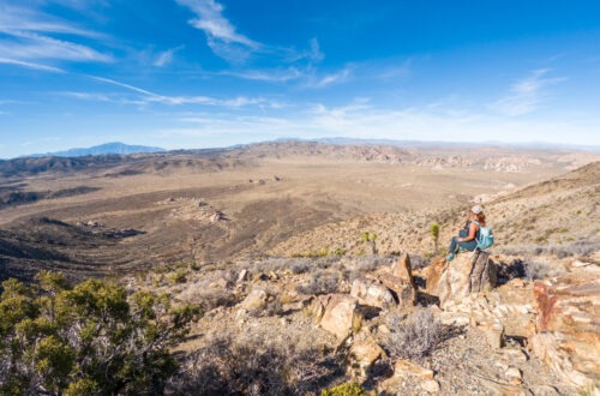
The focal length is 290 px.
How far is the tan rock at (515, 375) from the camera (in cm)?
416.0
